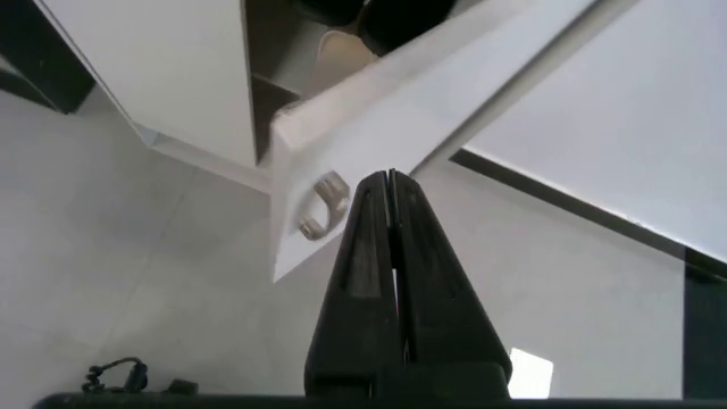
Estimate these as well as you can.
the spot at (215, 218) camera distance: 848 mm
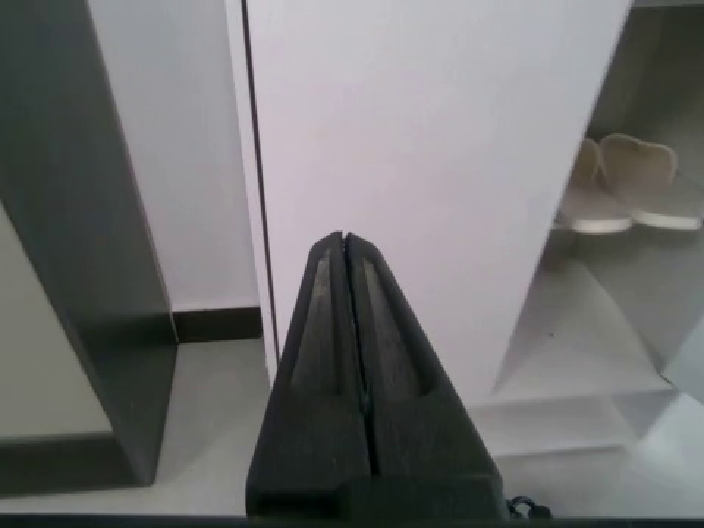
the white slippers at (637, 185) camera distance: 535 mm
